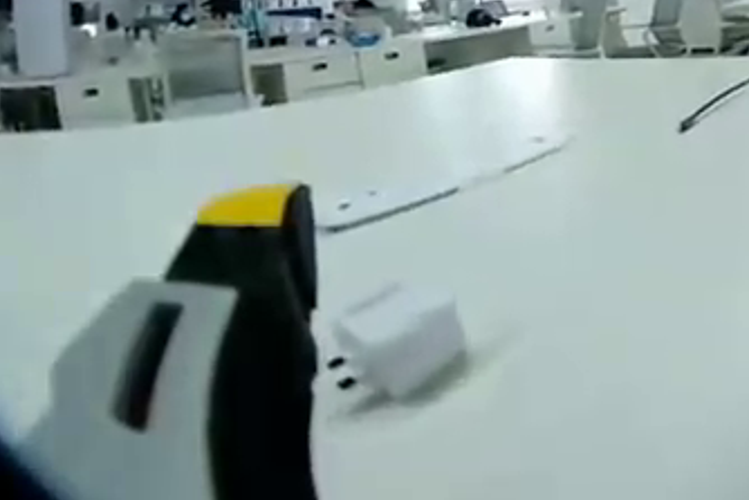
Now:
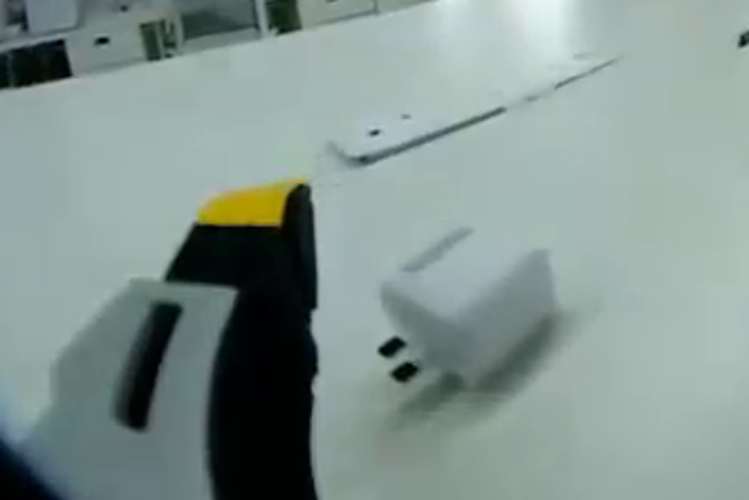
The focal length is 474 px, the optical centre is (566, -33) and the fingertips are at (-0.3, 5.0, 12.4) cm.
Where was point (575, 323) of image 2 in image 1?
[484, 358]
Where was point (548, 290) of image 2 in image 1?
[460, 333]
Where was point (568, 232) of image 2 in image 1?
[493, 292]
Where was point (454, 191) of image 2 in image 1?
[405, 257]
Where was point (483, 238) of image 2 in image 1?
[411, 292]
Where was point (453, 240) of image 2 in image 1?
[388, 292]
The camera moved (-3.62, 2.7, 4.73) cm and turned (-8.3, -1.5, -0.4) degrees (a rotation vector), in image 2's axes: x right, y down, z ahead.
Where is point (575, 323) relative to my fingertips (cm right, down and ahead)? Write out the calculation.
In image 1: (484, 358)
Lens distortion: too large to triangulate
Depth by eye: about 13.1 cm
Right of the camera: about 0.3 cm
Down from the camera: about 12.5 cm
Offset = (right, down, depth) - fingertips = (0.3, 12.5, 13.1) - (-0.3, 5.0, 12.4) = (0.6, 7.5, 0.7) cm
Between the fingers? no
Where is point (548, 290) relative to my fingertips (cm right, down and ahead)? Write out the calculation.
In image 1: (460, 333)
Lens distortion: too large to triangulate
Depth by eye: about 13.0 cm
Right of the camera: about -0.6 cm
Down from the camera: about 10.7 cm
Offset = (right, down, depth) - fingertips = (-0.6, 10.7, 13.0) - (-0.3, 5.0, 12.4) = (-0.3, 5.7, 0.6) cm
Between the fingers? no
